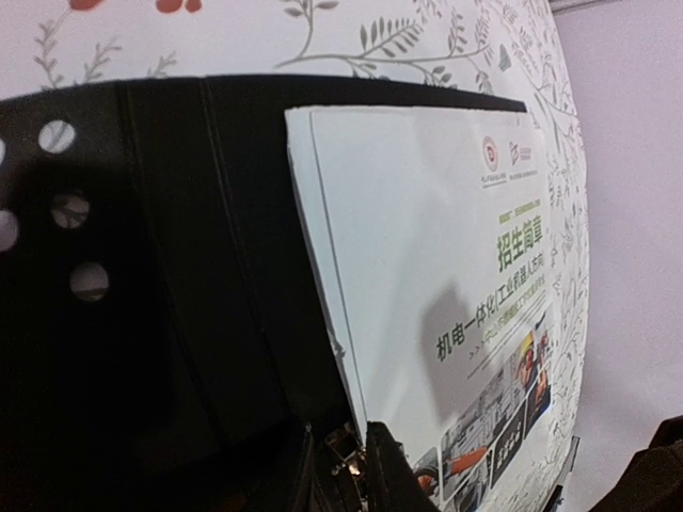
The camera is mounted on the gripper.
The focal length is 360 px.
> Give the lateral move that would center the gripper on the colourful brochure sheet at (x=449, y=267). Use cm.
right by 4.4
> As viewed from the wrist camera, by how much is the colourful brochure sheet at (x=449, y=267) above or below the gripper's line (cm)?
up by 2.1
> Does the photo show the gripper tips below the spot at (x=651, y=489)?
no
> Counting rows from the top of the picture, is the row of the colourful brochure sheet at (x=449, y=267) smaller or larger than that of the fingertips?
smaller
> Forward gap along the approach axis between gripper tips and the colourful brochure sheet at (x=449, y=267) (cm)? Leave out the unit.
6.4
